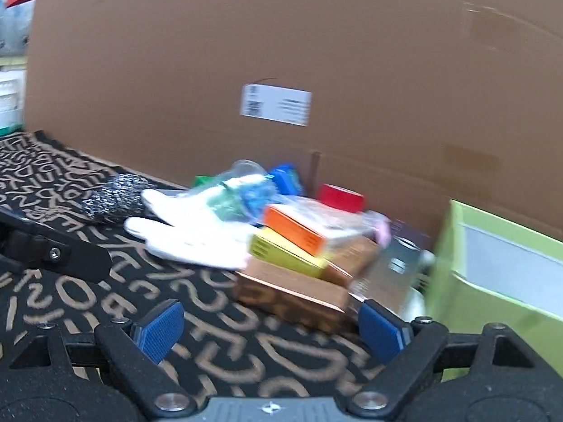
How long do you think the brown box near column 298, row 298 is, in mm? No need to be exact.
Approximately 79 millimeters
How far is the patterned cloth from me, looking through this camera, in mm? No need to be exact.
Approximately 191 millimeters
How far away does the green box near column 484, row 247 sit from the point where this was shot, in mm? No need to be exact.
Approximately 274 millimeters
